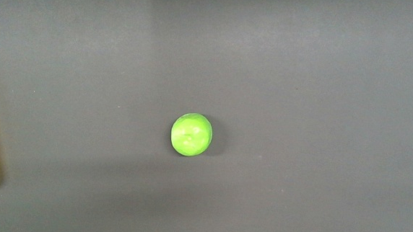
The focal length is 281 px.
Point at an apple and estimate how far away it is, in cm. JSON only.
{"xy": [191, 133], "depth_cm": 47.7}
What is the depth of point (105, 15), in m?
0.494
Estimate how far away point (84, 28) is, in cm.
50.0
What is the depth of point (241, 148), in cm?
55.1
